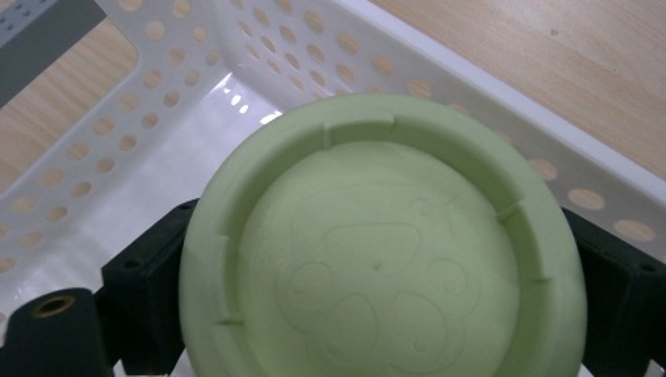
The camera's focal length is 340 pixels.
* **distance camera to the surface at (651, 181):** 8.2 cm.
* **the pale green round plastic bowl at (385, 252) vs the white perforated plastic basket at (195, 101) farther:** The white perforated plastic basket.
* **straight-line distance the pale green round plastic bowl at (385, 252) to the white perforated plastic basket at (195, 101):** 14.0 cm.
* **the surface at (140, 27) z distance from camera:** 12.8 cm.
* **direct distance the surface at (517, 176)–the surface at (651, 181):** 3.9 cm.
